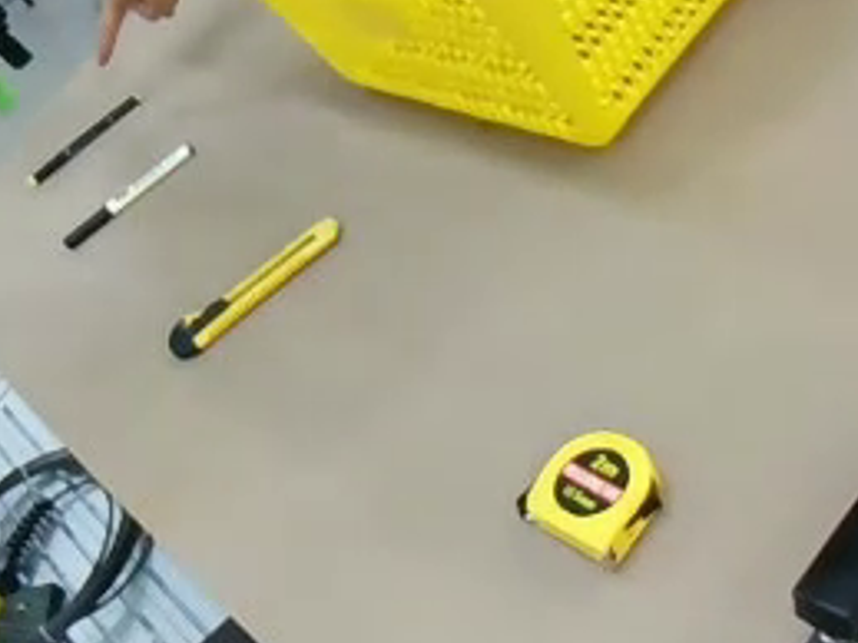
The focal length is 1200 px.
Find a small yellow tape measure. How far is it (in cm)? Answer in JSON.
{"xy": [597, 498], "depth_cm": 56.5}
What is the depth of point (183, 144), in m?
1.006
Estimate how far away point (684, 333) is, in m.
0.632
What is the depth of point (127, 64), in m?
1.163
